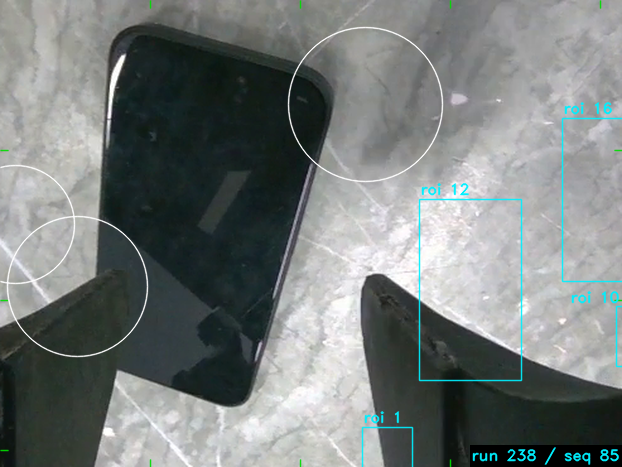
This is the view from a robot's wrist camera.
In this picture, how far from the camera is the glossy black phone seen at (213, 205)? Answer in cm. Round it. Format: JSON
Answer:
{"result_cm": 19}
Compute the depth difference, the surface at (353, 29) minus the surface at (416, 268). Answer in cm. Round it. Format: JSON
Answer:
{"result_cm": -4}
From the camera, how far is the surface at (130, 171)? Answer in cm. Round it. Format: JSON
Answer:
{"result_cm": 18}
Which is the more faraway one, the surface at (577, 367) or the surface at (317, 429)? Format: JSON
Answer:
{"result": "surface at (317, 429)"}
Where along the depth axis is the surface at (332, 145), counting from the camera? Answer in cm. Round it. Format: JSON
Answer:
{"result_cm": 18}
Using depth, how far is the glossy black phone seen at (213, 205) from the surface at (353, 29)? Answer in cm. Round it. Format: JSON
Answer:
{"result_cm": 7}
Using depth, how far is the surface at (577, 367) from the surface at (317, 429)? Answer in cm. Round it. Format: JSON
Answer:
{"result_cm": 11}
